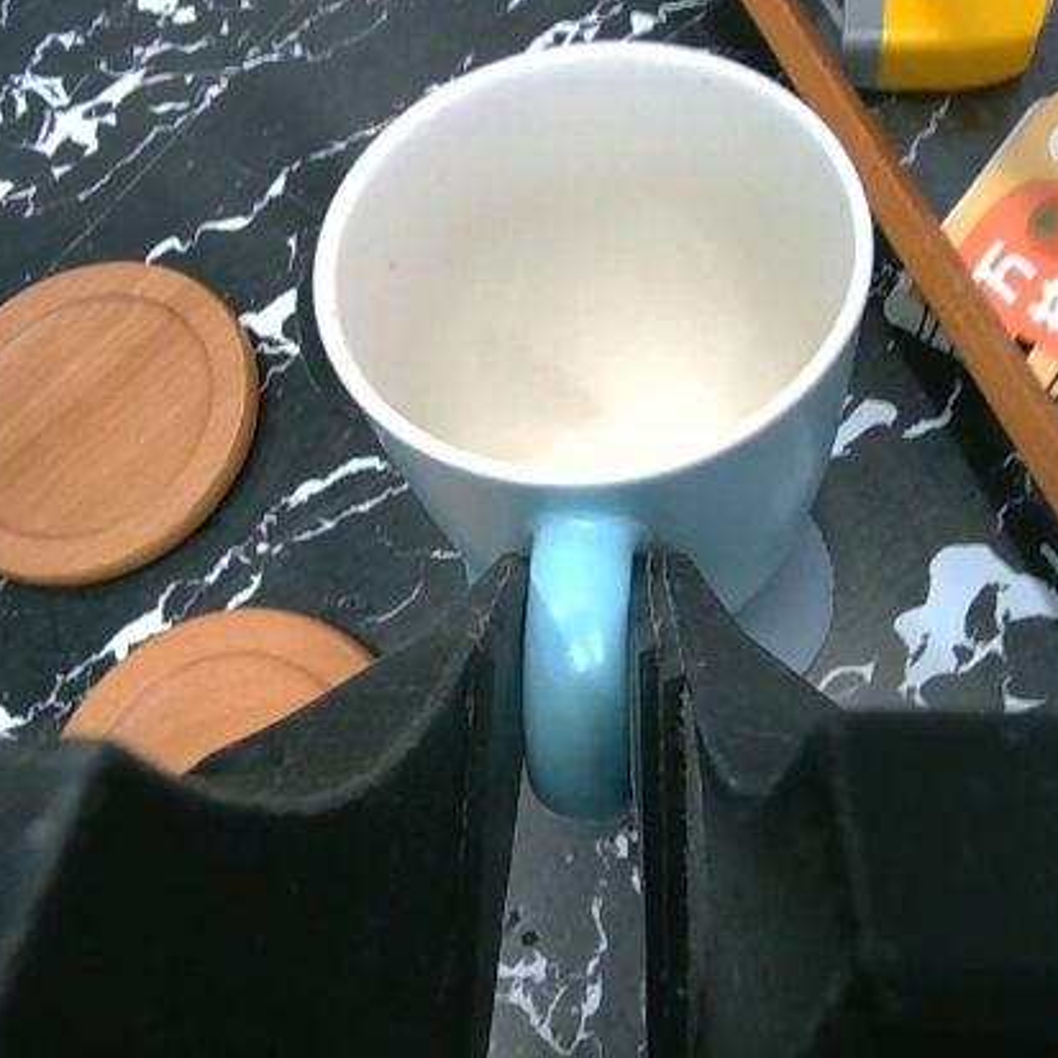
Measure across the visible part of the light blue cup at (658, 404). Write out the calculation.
Physical size: about 10.0 cm
Opposite edges: (493, 64), (752, 599)
Apparent size = sqrt((752 - 493)^2 + (599 - 64)^2) = 594 px
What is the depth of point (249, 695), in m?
0.232
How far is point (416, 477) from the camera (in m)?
0.150
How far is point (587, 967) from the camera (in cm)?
21.2
